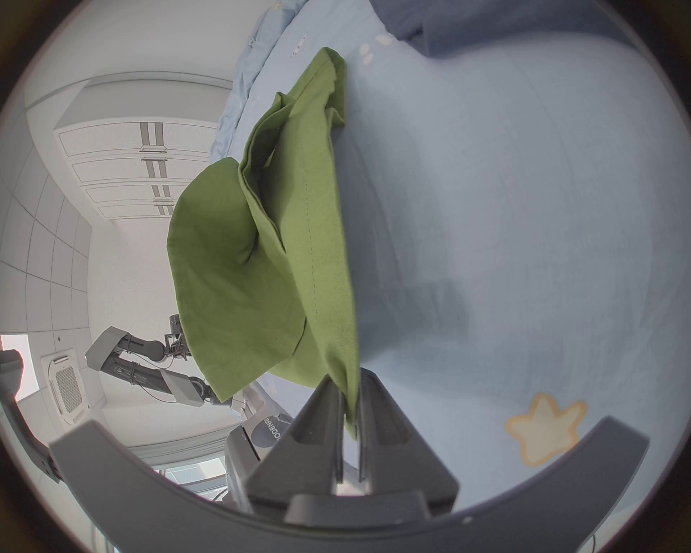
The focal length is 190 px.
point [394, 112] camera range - 78 mm.
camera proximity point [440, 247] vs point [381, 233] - Point [440, 247].
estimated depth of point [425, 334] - 78 mm.
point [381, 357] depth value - 98 mm.
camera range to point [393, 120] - 79 mm.
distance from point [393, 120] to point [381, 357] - 129 mm.
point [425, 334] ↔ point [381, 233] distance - 54 mm.
